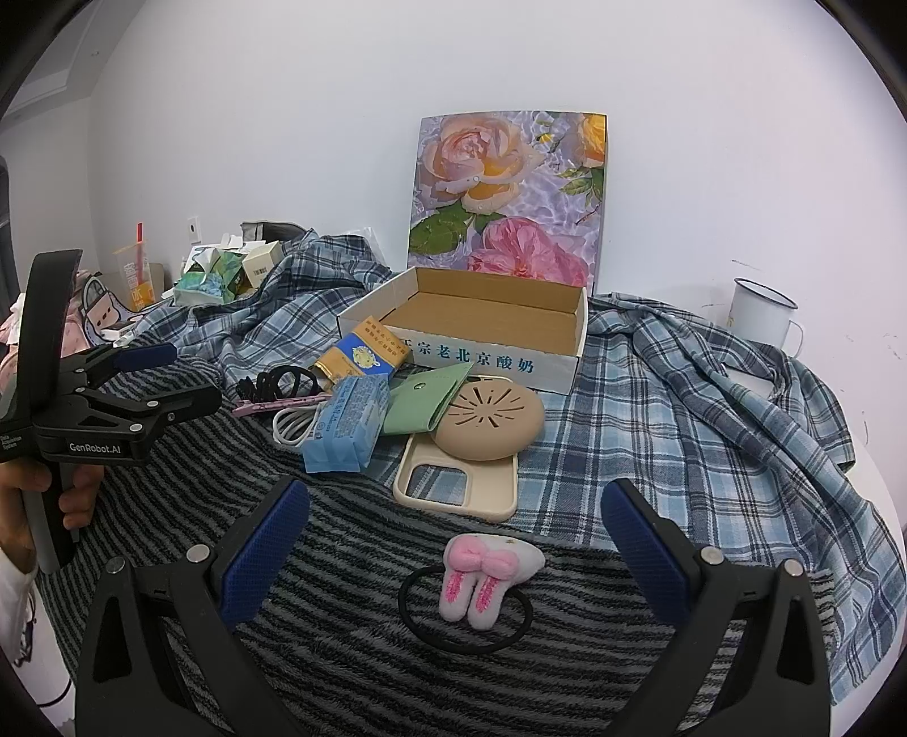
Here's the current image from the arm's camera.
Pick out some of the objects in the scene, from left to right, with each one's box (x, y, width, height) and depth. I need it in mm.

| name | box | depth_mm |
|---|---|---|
| black cable | [236, 365, 87, 38] | 237 |
| white cable | [272, 403, 52, 45] | 236 |
| blue tissue pack | [300, 375, 89, 98] | 196 |
| yellow snack box | [314, 316, 95, 67] | 296 |
| open cardboard box | [337, 268, 251, 127] | 387 |
| green pouch | [382, 363, 90, 72] | 238 |
| beige phone case | [393, 433, 125, 89] | 200 |
| black cable | [398, 564, 135, 91] | 105 |
| floral picture board | [408, 111, 199, 183] | 442 |
| tan round case | [433, 378, 111, 83] | 229 |
| bunny hair tie | [439, 534, 106, 96] | 127 |

